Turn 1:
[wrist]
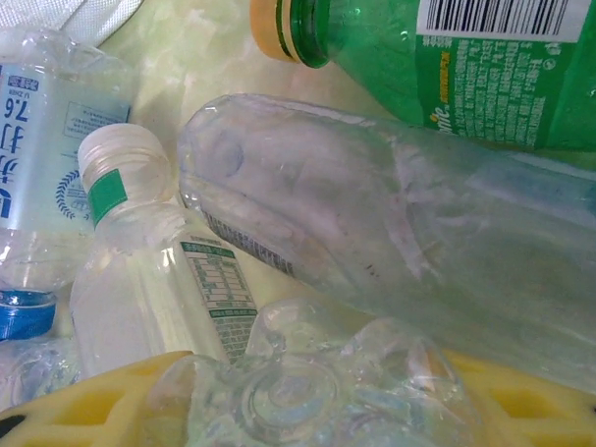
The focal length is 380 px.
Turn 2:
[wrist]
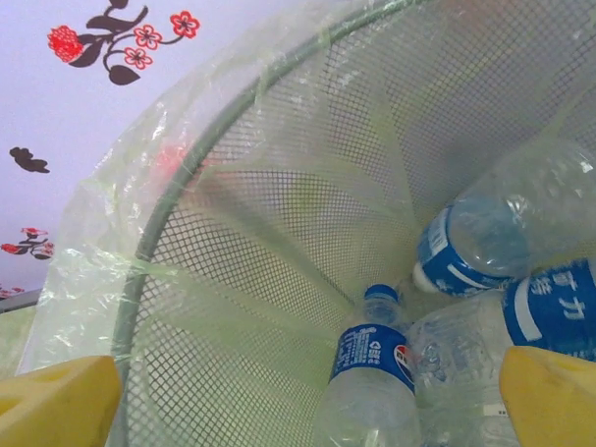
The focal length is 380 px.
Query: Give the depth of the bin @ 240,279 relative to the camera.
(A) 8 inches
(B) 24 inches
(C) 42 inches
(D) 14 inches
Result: (A)
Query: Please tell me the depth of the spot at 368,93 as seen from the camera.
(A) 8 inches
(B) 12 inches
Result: (A)
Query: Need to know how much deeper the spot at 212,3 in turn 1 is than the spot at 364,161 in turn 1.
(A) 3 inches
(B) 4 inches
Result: (B)
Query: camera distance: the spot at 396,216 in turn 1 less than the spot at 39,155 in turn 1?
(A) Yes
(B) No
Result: (A)
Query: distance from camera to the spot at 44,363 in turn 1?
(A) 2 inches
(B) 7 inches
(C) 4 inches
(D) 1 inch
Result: (B)
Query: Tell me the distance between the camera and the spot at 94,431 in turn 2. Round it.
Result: 3 inches.
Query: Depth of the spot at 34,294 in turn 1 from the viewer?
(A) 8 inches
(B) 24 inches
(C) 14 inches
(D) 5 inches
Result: (A)
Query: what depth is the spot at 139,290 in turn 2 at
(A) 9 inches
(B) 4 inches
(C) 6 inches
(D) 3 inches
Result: (C)
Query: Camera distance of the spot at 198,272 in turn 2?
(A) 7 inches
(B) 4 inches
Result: (A)
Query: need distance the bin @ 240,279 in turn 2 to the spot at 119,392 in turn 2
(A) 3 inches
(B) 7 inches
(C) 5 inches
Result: (C)
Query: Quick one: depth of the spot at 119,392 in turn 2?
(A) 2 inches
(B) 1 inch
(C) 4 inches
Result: (C)
